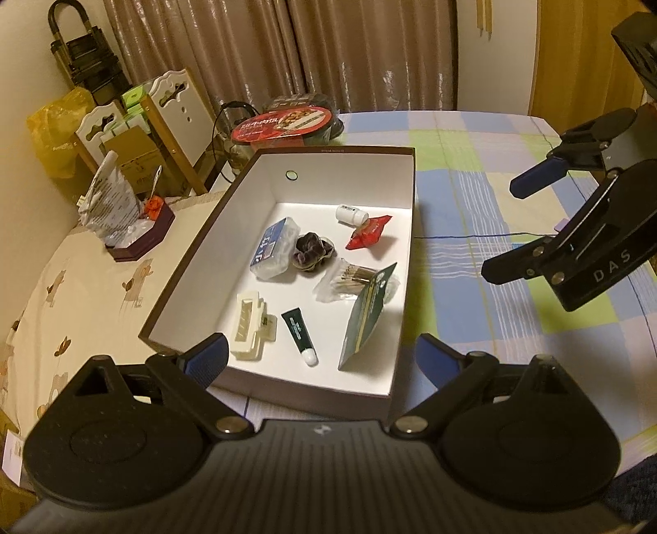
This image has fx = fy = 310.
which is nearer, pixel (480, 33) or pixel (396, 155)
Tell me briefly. Pixel (396, 155), I think.
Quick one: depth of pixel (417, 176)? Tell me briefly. Roughly 540 mm from the viewpoint.
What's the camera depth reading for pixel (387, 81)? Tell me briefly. 1437 mm or so.
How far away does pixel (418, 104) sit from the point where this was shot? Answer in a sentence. It's 1499 mm away.
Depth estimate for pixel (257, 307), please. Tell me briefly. Around 378 mm.
